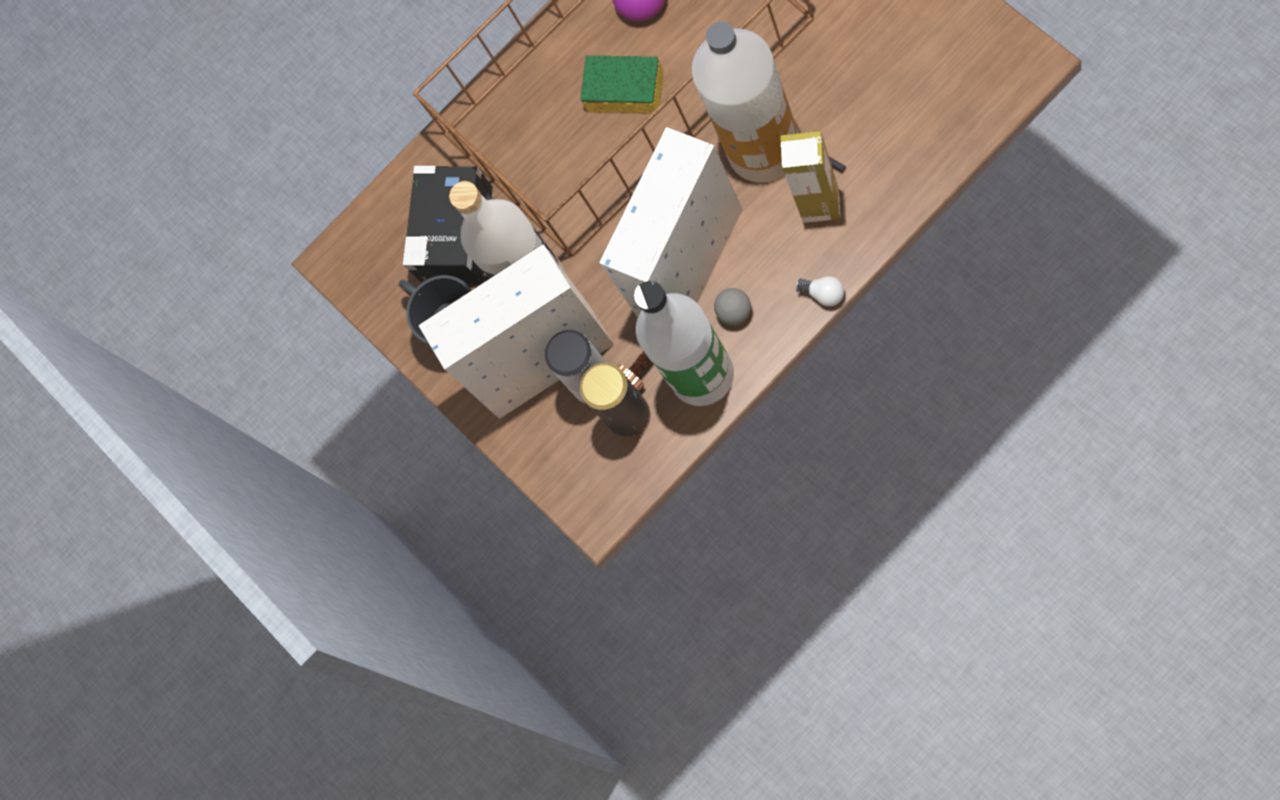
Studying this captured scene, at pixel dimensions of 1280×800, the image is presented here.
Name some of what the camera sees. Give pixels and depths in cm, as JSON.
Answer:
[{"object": "can", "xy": [615, 399], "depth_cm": 215.2}, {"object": "box", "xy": [440, 224], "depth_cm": 232.2}]

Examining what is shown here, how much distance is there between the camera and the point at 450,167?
2338mm

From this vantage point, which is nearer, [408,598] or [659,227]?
[659,227]

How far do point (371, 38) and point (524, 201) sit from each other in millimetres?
1310

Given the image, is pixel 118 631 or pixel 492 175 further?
pixel 118 631

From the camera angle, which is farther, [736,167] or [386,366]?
[386,366]

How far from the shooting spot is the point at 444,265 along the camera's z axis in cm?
230.9

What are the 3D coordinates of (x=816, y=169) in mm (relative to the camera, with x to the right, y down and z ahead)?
(191, -250, 2144)

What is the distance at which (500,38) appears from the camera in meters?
3.392

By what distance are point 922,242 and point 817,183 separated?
99.2 cm

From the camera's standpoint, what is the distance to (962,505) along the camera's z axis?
9.919ft

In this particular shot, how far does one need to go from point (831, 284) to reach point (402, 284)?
500 mm

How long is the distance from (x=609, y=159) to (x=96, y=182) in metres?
1.556

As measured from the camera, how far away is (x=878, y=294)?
3.136 metres

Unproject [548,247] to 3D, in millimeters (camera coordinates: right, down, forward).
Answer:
(-105, -175, 2275)

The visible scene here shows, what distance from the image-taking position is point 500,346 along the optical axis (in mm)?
2141

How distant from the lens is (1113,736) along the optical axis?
2.891 metres

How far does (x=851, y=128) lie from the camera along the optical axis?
7.612 ft
